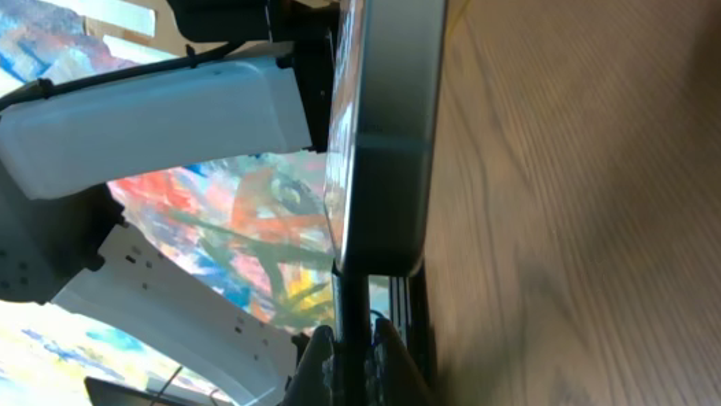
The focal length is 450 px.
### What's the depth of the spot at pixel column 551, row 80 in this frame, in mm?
about 419 mm

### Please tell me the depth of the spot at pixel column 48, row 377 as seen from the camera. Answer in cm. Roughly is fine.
about 187 cm

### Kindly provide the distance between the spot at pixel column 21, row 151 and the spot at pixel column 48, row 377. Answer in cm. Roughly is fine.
about 212 cm

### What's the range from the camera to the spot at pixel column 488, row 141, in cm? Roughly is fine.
about 50 cm

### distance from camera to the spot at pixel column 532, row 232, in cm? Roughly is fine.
about 38 cm

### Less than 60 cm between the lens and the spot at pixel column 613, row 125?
yes

